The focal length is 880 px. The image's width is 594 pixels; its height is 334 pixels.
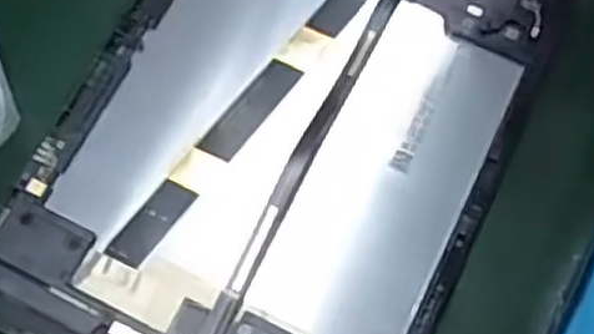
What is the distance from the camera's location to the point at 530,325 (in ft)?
1.107

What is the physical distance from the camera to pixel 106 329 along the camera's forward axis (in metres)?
0.293

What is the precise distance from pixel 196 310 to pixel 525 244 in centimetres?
13.6

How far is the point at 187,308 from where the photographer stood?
0.296 metres

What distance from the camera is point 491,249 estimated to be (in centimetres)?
34.9

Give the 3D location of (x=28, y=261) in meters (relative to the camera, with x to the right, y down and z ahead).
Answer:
(-0.093, 0.033, 0.300)

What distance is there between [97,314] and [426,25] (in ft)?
0.540

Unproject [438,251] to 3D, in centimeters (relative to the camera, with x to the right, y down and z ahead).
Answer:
(4.9, 2.9, 30.9)

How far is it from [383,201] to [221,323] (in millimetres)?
71

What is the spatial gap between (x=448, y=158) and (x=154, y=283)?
0.114 metres

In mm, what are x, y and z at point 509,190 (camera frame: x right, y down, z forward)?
(84, 9, 355)

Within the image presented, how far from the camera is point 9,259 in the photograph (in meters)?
0.300

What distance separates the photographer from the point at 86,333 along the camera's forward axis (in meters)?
0.293

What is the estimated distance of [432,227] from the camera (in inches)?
12.29

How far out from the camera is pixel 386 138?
0.325 m

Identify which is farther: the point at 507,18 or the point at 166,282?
the point at 507,18

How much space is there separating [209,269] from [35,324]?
61 millimetres

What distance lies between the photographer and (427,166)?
321 mm

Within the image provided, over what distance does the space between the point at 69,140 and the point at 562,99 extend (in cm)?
19.6
